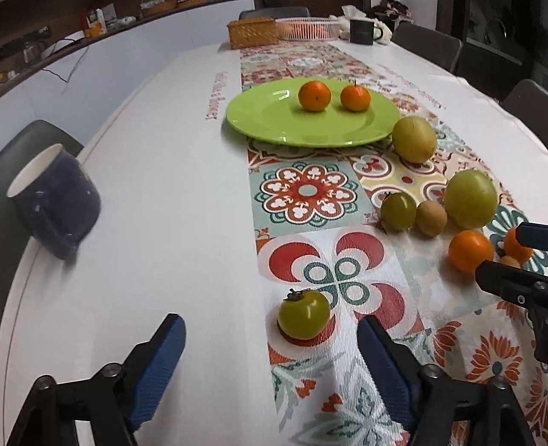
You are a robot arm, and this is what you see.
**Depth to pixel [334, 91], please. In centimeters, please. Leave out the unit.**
35.7

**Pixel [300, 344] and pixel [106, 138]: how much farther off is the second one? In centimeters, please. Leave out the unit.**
23.9

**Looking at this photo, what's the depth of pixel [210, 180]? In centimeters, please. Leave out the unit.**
25.2

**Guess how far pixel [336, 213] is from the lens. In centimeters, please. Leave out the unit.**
20.8

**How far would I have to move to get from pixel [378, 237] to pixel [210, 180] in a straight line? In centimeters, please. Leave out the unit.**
16.3

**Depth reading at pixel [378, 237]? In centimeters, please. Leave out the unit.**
18.8

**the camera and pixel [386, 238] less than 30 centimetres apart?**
Yep

